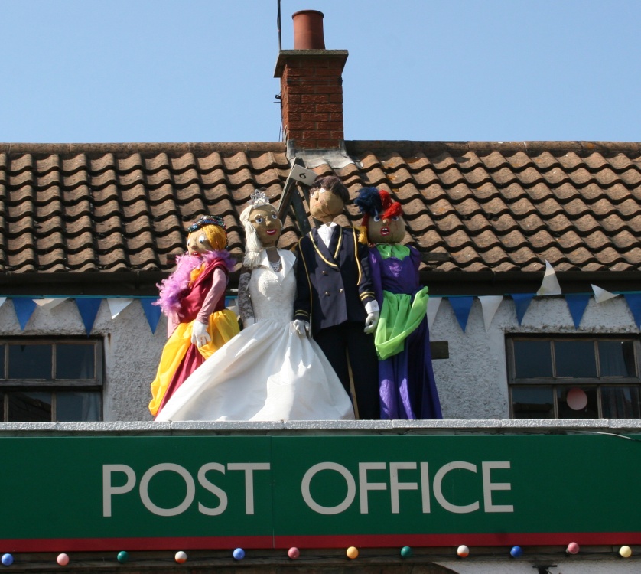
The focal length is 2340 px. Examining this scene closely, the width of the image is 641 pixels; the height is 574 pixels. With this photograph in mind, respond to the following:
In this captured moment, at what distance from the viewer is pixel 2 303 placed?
17.8 metres

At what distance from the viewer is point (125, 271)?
58.8 feet

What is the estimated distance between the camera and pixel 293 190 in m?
17.0

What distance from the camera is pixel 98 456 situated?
13.3 m

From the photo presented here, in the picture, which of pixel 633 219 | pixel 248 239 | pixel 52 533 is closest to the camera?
pixel 52 533

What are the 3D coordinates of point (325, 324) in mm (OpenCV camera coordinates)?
(33, 252, 15604)

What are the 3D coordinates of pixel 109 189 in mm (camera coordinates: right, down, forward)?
(-1825, -844, 20277)

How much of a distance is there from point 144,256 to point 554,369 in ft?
11.1

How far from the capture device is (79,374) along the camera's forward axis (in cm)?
1800

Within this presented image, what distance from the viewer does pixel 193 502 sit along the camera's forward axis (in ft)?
43.5

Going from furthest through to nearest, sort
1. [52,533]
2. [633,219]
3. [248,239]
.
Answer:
[633,219] → [248,239] → [52,533]

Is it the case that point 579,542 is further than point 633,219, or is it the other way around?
point 633,219

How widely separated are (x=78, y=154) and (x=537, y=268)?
5.11 m

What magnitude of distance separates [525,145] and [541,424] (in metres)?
8.82

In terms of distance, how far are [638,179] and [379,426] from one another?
27.0 feet

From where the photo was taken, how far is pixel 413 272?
16207mm

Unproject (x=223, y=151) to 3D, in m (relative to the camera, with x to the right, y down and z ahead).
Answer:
(-0.91, -1.28, 22.07)

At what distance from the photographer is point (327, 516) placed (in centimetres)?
1341

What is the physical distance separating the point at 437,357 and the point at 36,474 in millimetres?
4748

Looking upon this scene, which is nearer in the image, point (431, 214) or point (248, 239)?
point (248, 239)

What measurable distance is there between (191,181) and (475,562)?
7.73 meters

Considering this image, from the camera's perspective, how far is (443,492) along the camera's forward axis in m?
13.6

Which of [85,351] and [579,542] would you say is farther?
[85,351]
